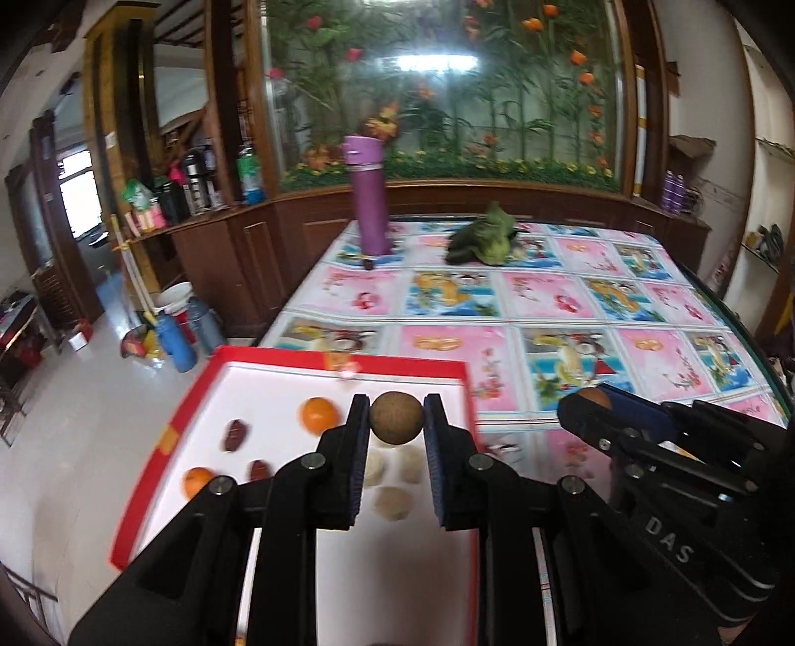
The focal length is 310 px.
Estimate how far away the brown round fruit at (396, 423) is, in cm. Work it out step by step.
Real size ≈ 2.0 cm
Edge pixels: (396, 391), (396, 444)
Size in pixels = 444 − 391 = 53 px
Depth = focal length × real size / size in pixels = 310 × 2.0 / 53 = 11.7 cm
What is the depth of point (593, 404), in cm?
11.7
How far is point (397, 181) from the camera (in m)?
1.236
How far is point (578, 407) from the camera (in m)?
0.120
